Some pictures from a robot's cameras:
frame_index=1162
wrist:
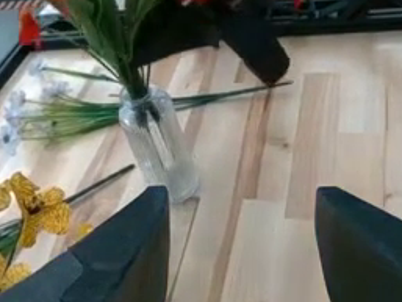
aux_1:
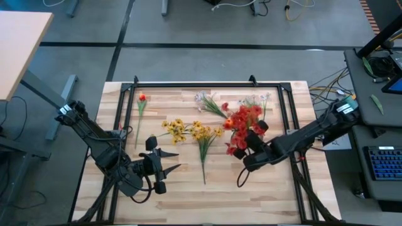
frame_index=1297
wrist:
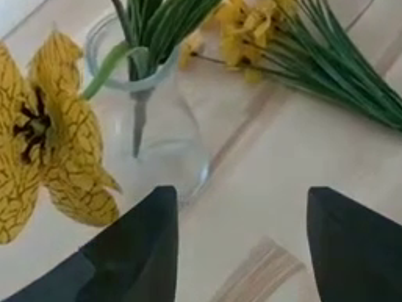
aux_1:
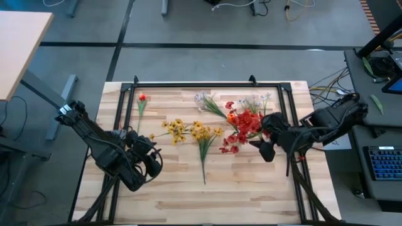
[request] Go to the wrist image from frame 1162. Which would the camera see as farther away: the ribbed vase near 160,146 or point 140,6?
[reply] The ribbed vase near 160,146
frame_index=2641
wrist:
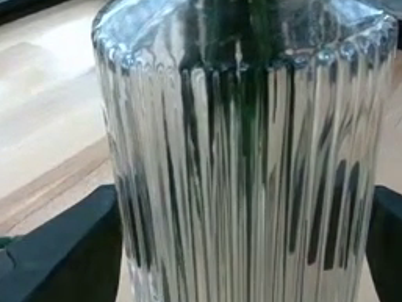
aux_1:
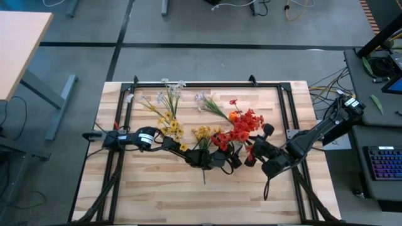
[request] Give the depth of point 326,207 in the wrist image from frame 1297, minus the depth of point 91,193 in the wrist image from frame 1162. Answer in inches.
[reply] -18.2 in
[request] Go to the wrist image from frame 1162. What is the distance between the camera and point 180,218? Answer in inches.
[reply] 19.9 in
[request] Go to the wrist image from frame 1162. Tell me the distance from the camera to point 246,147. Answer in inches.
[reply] 21.8 in
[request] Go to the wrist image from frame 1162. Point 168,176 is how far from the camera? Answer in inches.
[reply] 18.9 in
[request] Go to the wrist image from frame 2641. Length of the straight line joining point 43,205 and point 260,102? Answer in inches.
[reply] 6.8 in
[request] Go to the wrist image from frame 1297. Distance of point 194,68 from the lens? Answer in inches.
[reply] 15.4 in
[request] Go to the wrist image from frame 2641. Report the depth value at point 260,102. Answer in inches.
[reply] 2.8 in
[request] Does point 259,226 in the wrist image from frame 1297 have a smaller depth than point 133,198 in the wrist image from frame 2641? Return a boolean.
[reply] False
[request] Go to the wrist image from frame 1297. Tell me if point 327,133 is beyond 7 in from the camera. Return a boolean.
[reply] True
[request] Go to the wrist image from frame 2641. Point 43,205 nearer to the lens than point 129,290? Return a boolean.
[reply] False
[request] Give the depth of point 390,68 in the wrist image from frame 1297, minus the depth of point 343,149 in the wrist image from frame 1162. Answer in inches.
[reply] -5.5 in
